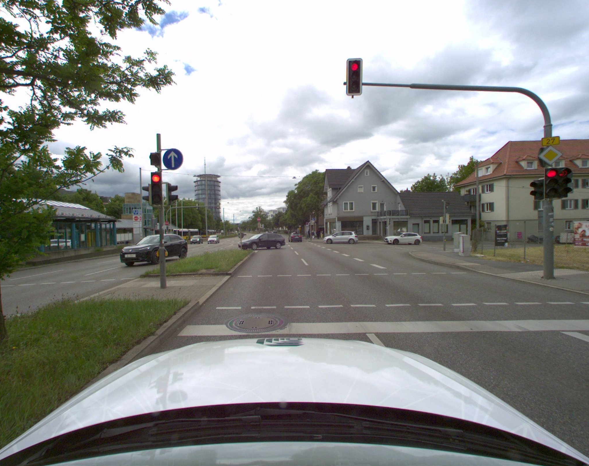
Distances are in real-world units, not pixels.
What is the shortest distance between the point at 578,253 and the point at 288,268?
13142 millimetres

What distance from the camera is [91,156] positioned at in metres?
3.80

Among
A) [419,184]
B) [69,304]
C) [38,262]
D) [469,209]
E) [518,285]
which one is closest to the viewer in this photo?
[69,304]

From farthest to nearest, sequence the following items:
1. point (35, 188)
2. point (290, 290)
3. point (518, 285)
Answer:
point (518, 285) > point (290, 290) > point (35, 188)

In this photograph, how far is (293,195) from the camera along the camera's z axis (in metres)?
60.7

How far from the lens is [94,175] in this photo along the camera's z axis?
3.39 metres

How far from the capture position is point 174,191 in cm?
763

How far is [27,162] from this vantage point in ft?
11.9

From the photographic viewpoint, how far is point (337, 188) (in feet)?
156

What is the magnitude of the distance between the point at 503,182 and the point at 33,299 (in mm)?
51541

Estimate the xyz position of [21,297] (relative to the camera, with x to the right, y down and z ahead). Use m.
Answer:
(-7.34, 1.72, 7.03)

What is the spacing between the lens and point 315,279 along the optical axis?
357 inches

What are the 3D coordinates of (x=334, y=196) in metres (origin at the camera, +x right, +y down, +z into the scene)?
(6.15, -5.63, 44.35)

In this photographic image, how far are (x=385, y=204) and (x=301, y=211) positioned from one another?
20426 millimetres

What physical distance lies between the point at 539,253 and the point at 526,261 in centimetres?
324

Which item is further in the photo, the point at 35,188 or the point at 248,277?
the point at 248,277

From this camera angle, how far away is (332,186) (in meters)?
47.0

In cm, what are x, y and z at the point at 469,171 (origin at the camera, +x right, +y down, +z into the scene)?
(3249, -1132, 5494)

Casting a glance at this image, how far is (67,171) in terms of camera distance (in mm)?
3287

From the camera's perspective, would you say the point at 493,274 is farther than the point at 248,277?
Yes

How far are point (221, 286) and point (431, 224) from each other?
3952 centimetres

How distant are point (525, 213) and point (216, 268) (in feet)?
155

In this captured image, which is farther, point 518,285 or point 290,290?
point 518,285
